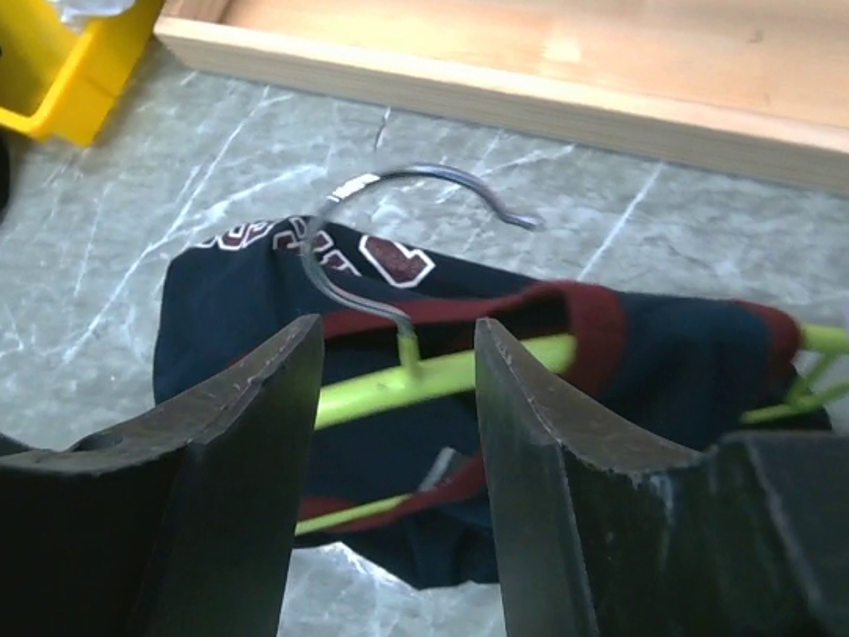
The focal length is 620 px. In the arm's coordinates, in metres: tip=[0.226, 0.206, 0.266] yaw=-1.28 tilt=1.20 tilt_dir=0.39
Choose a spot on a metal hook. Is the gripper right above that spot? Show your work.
Metal hook: at (421, 170)
Spot straight below the gripper: (433, 358)
Error right in the picture ≈ -0.058 m
Error up in the picture ≈ 0.168 m
Picture right, in the arm's axes = (cos(yaw), sin(yaw)) = (cos(-1.28), sin(-1.28)) = (0.287, -0.958)
Picture up, in the arm's axes = (-sin(yaw), cos(yaw)) = (0.958, 0.287)
Move = error right × picture right + error up × picture up = -0.058 × (0.287, -0.958) + 0.168 × (0.958, 0.287) = (0.144, 0.104) m
Target = tip + move = (0.226, 0.206) + (0.144, 0.104) = (0.370, 0.310) m
Distance to move = √(0.144² + 0.104²) = 0.178 m
Lined up (within 0.02 m)? 0.178 ≥ 0.02, so no
